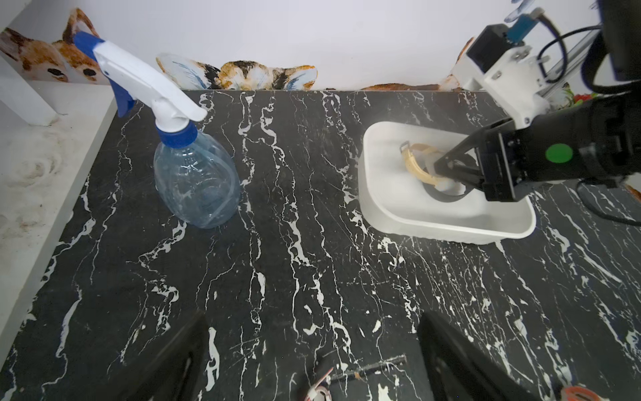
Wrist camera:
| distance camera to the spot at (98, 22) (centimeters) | 33.7 |
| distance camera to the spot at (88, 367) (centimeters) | 21.6 |
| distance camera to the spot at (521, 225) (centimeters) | 31.0 |
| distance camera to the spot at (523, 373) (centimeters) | 26.9 |
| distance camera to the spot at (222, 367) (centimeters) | 23.0 |
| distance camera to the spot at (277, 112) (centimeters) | 41.5 |
